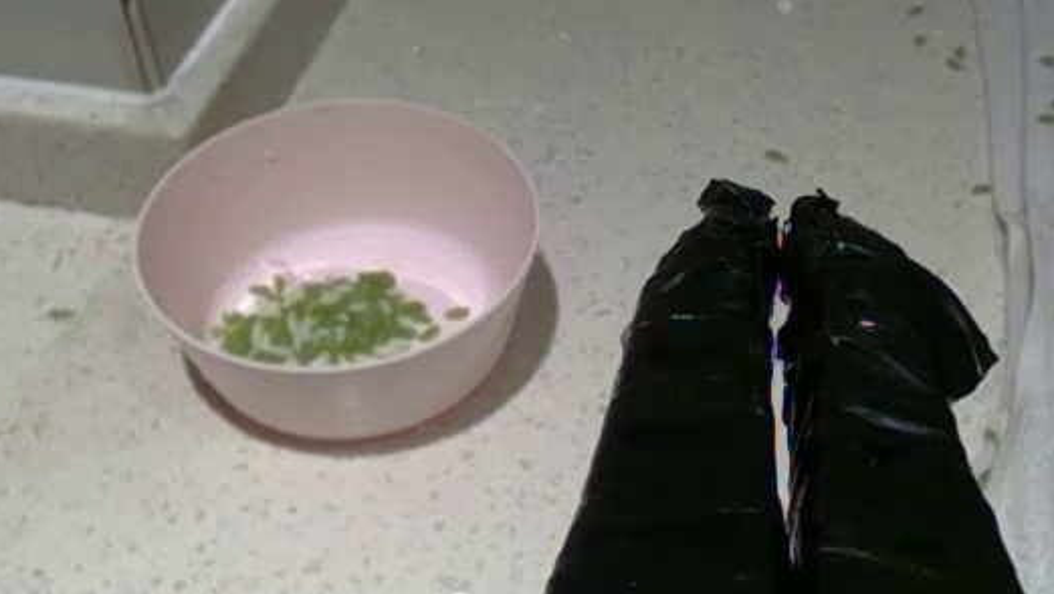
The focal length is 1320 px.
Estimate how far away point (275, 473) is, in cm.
38.9
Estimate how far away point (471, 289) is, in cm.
43.5
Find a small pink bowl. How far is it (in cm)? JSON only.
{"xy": [362, 182], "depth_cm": 44.2}
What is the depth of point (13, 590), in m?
0.360
